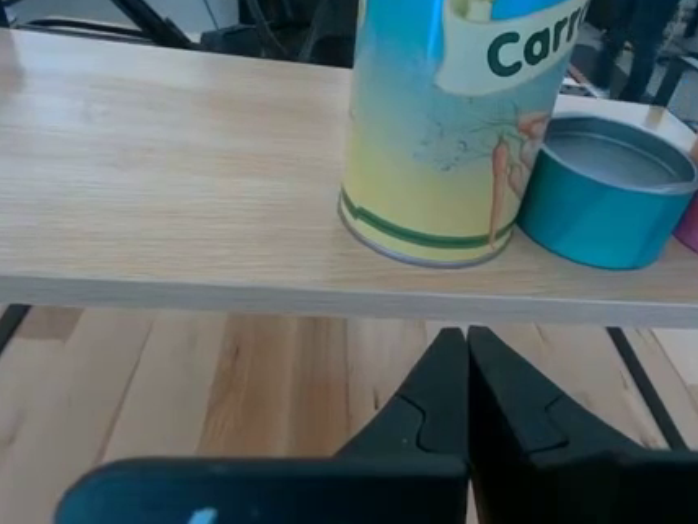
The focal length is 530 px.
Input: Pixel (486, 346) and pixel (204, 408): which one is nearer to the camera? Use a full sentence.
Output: When pixel (486, 346) and pixel (204, 408) are compared by distance to the camera, the closer is pixel (486, 346).
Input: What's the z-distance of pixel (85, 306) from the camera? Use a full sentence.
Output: The z-distance from the camera to pixel (85, 306) is 16.5 cm.
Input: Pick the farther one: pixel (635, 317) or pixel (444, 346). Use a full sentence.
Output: Of the two, pixel (635, 317) and pixel (444, 346), the farther is pixel (635, 317).
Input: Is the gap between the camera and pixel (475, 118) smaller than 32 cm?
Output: yes
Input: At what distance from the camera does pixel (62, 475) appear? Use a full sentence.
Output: From the lens, pixel (62, 475) is about 26.7 cm away.
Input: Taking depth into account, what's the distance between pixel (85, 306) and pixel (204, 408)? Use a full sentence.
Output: Measured point to point, pixel (85, 306) and pixel (204, 408) are 15.2 cm apart.
